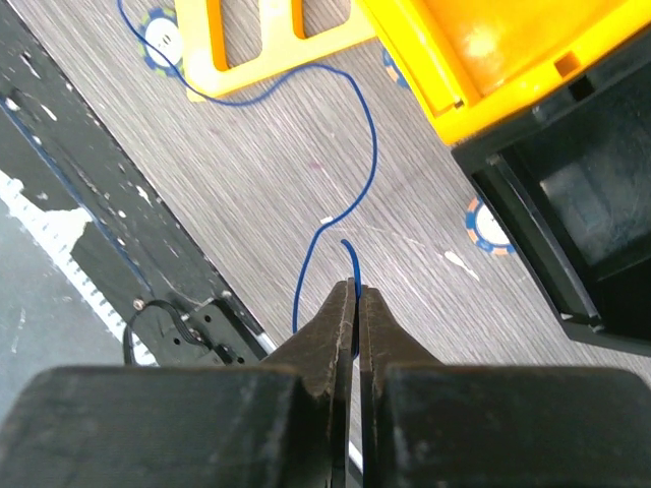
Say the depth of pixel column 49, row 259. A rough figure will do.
39 centimeters.
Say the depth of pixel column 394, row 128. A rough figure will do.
25 centimeters.
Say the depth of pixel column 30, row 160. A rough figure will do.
36 centimeters.
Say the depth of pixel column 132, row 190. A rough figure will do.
34 centimeters.
